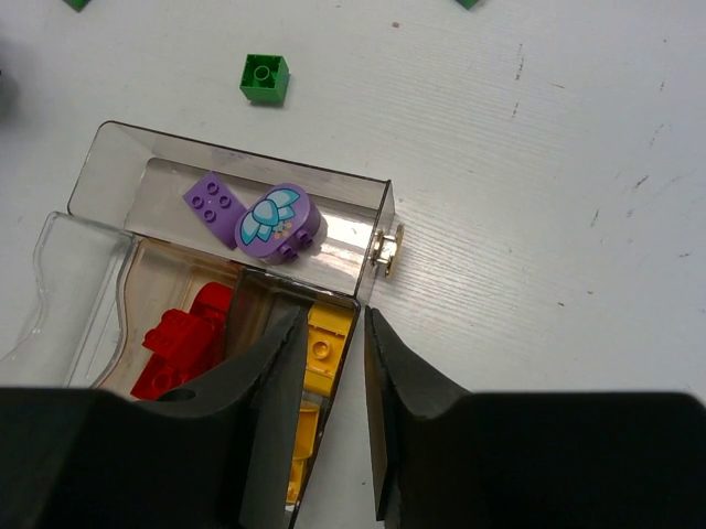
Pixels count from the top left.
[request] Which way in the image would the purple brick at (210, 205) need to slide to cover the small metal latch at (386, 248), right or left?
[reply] Right
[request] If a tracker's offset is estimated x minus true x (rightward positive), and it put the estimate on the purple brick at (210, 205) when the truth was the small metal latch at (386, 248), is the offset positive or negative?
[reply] Negative
